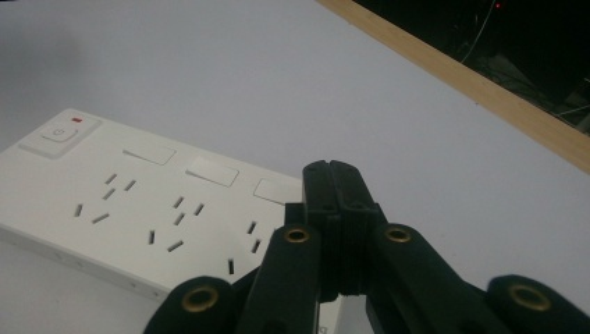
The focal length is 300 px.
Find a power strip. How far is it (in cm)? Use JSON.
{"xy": [139, 202], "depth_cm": 16.6}
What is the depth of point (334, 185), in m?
0.091
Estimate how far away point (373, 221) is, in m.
0.077
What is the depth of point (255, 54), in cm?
32.9
